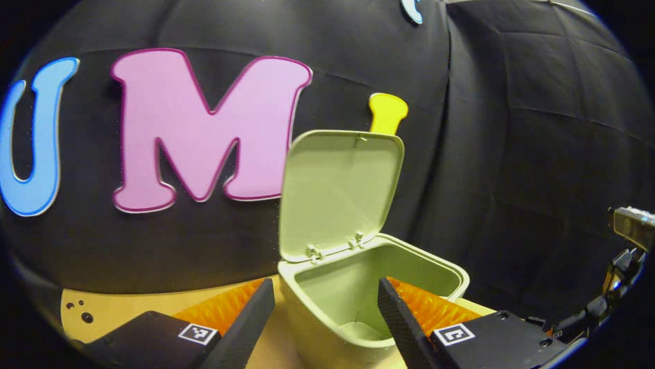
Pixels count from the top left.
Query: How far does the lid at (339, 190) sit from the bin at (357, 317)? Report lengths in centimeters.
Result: 38.6
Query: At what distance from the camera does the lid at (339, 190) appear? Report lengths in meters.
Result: 0.285
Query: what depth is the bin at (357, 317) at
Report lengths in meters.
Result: 0.441
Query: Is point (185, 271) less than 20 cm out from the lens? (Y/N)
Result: N.
